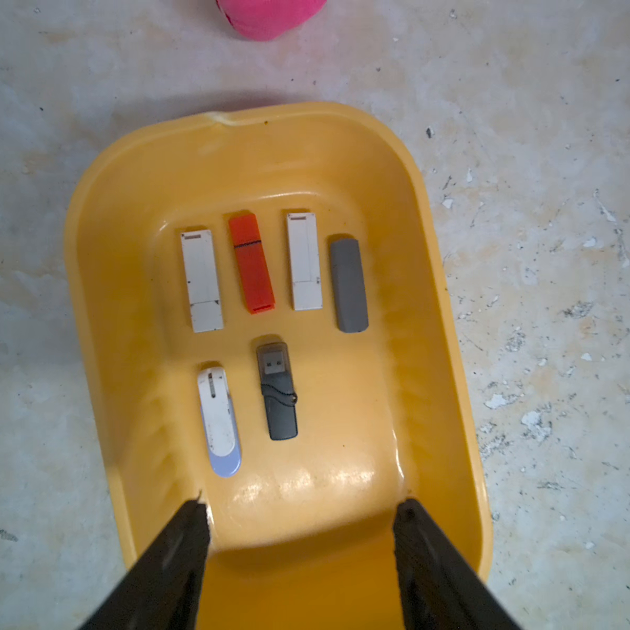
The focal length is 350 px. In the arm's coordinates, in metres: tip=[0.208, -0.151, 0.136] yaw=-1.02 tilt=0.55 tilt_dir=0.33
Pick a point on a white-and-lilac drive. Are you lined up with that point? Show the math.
White-and-lilac drive: at (218, 419)
Where the gripper would land: (283, 419)
Offset right in the picture ≈ -0.038 m
Offset up in the picture ≈ 0.002 m
Picture right, in the arm's axes = (cos(yaw), sin(yaw)) = (cos(-1.02), sin(-1.02)) = (0.523, -0.852)
Picture up, in the arm's axes = (-sin(yaw), cos(yaw)) = (0.852, 0.523)
Move = offset right × picture right + offset up × picture up = -0.038 × (0.523, -0.852) + 0.002 × (0.852, 0.523) = (-0.018, 0.033) m
New position = tip + move = (0.208, -0.151) + (-0.018, 0.033) = (0.190, -0.118) m
Distance to move = √((-0.018)² + 0.033²) = 0.038 m
Lined up (within 0.02 m)? 0.038 ≥ 0.02, so no
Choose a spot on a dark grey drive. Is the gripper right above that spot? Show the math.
Dark grey drive: at (278, 397)
Where the gripper would land: (283, 419)
Offset right in the picture ≈ -0.003 m
Offset up in the picture ≈ 0.012 m
Picture right, in the arm's axes = (cos(yaw), sin(yaw)) = (cos(-1.02), sin(-1.02)) = (0.523, -0.852)
Picture up, in the arm's axes = (-sin(yaw), cos(yaw)) = (0.852, 0.523)
Move = offset right × picture right + offset up × picture up = -0.003 × (0.523, -0.852) + 0.012 × (0.852, 0.523) = (0.009, 0.009) m
New position = tip + move = (0.208, -0.151) + (0.009, 0.009) = (0.217, -0.142) m
Distance to move = √(0.009² + 0.009²) = 0.013 m
Lined up (within 0.02 m)? 0.013 < 0.02, so yes
